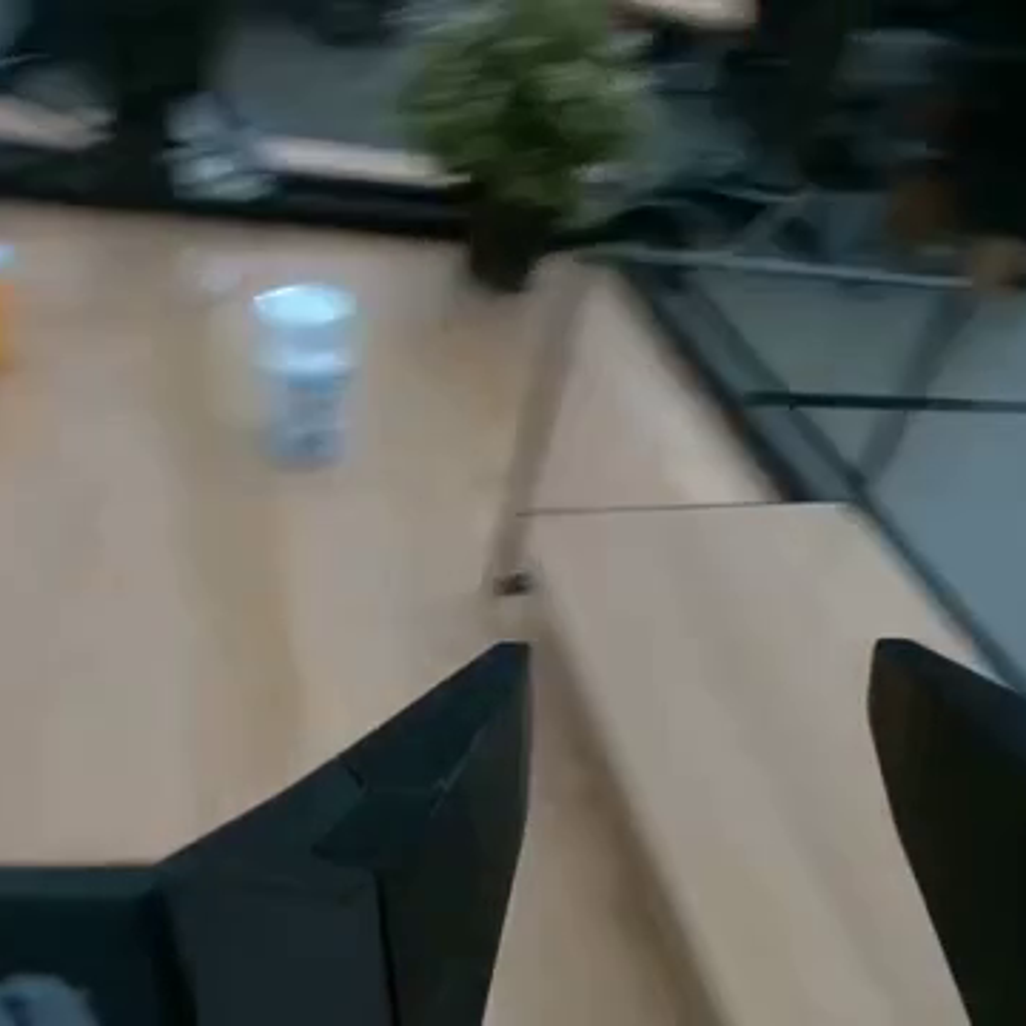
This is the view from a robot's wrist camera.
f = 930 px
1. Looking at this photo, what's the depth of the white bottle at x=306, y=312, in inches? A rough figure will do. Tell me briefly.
The white bottle at x=306, y=312 lies at roughly 18 in from the camera.
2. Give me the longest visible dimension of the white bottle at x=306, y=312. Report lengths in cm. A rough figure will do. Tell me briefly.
The estimate for the length of the white bottle at x=306, y=312 is 9 cm.
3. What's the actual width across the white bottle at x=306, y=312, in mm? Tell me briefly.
A grasp on the white bottle at x=306, y=312 requires a jaw opening of about 43 mm.
